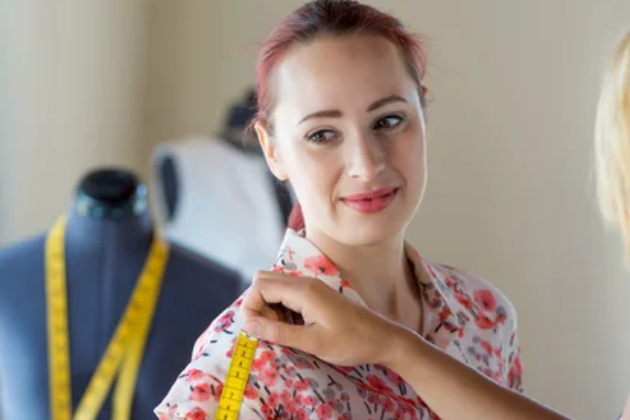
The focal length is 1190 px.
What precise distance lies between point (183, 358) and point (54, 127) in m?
1.68

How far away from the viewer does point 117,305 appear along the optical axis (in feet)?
8.32

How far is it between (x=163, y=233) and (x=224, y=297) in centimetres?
131

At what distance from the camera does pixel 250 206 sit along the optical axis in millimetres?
3827

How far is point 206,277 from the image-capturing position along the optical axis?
2.58 m

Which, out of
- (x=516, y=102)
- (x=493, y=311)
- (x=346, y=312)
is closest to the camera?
(x=346, y=312)

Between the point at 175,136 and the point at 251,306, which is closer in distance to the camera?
the point at 251,306

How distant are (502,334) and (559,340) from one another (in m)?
2.91

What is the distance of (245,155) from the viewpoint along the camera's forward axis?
3.95 metres

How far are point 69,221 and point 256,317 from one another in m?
1.26

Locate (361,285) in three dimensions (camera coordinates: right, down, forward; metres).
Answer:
(0.06, 0.10, 1.60)

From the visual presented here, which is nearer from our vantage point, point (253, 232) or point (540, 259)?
point (253, 232)

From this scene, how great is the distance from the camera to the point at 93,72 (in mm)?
4391

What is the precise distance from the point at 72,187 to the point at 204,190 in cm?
70

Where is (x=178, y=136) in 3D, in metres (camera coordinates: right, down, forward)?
(-0.56, -0.30, 4.91)

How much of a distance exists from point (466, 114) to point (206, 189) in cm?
127

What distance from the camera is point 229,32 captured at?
15.8 ft

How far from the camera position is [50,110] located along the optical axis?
13.0ft

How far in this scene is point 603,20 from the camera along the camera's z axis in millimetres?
4472

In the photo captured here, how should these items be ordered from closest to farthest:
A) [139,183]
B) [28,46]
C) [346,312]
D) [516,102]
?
[346,312] → [139,183] → [28,46] → [516,102]

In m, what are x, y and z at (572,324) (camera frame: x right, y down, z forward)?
(0.98, 0.44, 4.56)

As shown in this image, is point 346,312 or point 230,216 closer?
point 346,312

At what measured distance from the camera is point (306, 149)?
4.97 ft
